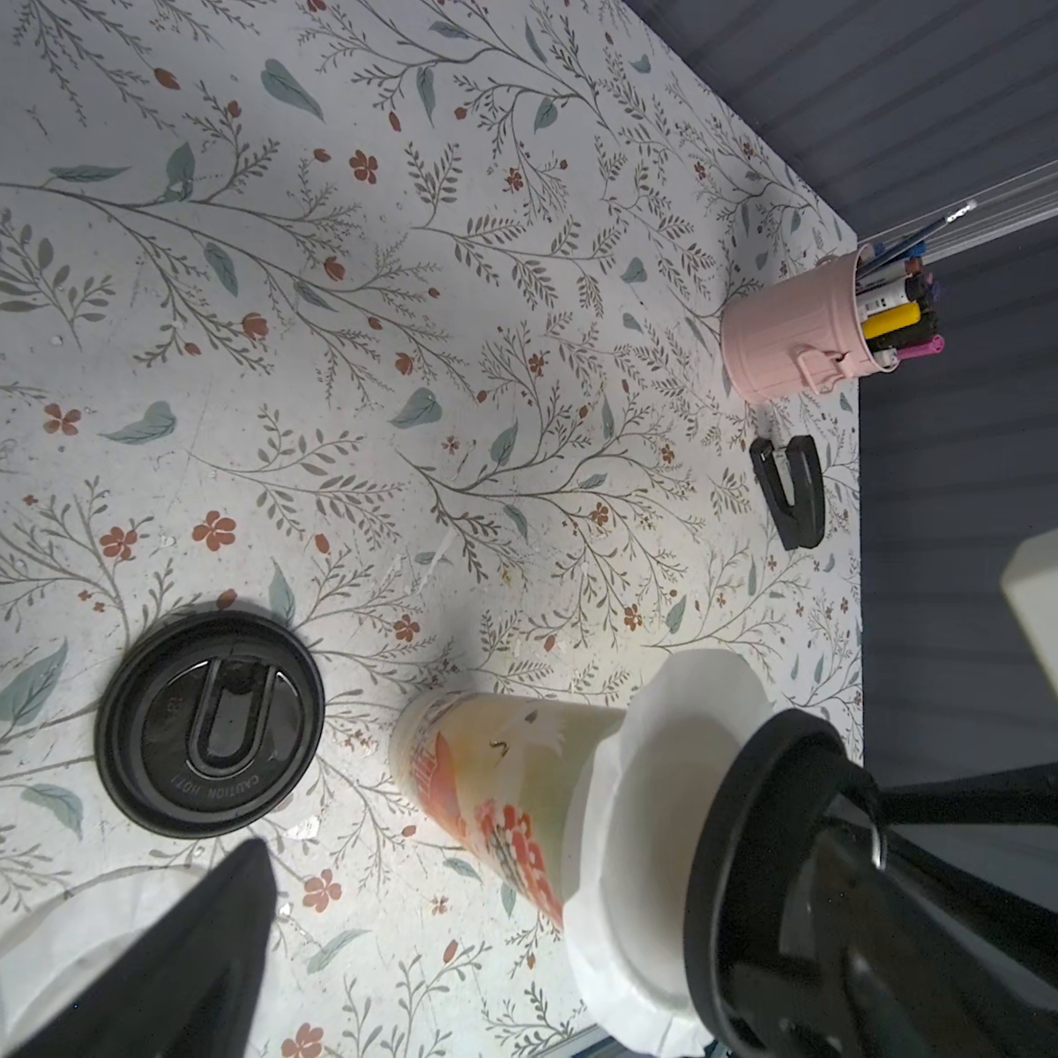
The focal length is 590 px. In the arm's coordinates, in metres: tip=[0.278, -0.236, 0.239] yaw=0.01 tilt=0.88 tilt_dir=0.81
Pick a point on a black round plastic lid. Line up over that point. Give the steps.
Black round plastic lid: at (212, 718)
Spot straight below the gripper: (224, 706)
Error right in the image ≈ -0.004 m
Error up in the image ≈ -0.004 m
Image right, in the arm's axes = (cos(yaw), sin(yaw)) = (cos(0.01), sin(0.01)) = (1.000, 0.010)
Image up, in the arm's axes = (-sin(yaw), cos(yaw)) = (-0.010, 1.000)
Move = error right · image right + error up · image up = -0.004 · (1.000, 0.010) + (-0.004) · (-0.010, 1.000) = (-0.004, -0.004) m
Goal = tip + move = (0.278, -0.236) + (-0.004, -0.004) = (0.274, -0.240) m
Length of the move = √((-0.004)² + (-0.004)²) = 0.006 m
Lined up to begin with (within 0.02 m)? 0.006 < 0.02, so yes
